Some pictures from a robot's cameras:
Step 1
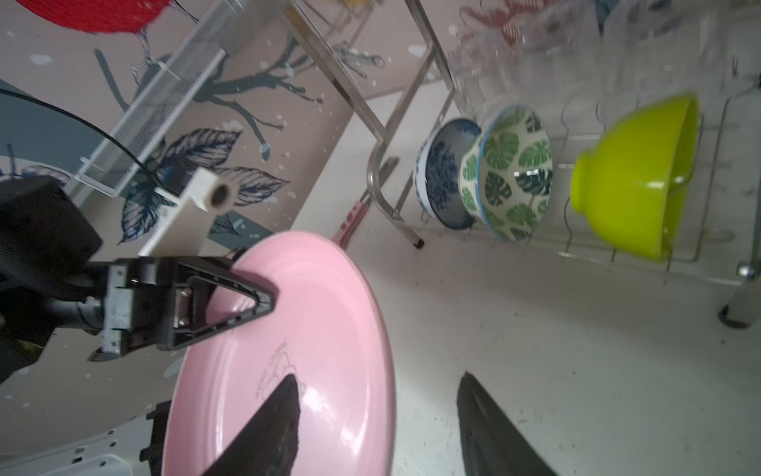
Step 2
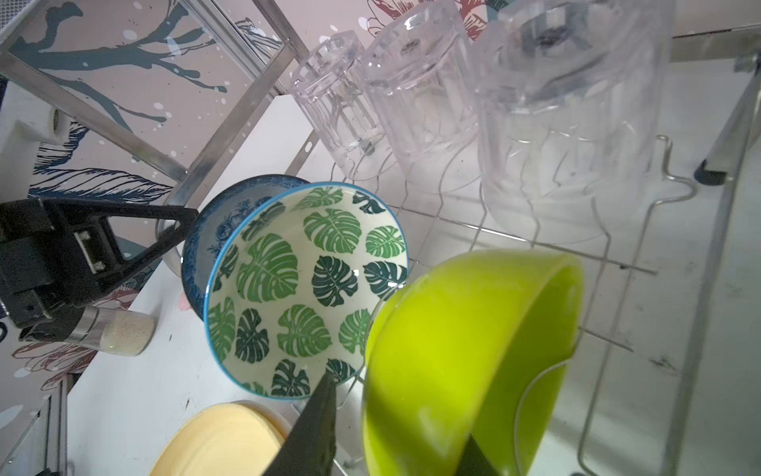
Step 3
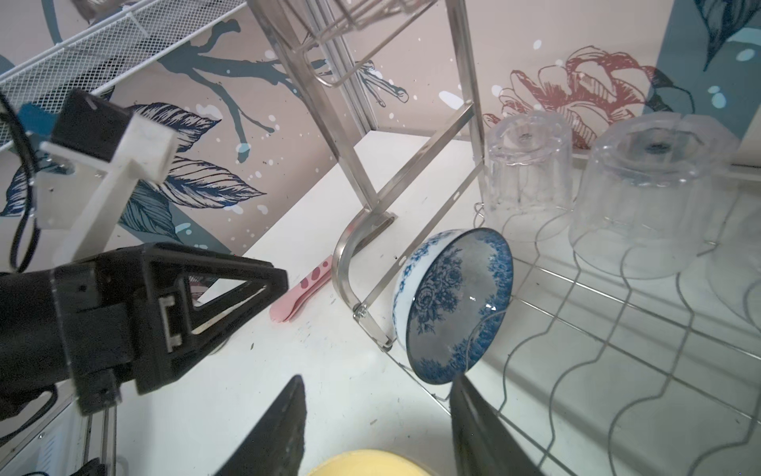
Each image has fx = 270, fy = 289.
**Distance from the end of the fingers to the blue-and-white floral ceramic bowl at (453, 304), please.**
15.8 centimeters

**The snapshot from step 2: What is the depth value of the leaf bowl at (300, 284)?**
19.3 centimeters

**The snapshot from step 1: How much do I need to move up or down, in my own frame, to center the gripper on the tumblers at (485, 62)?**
up: 11.6 centimeters

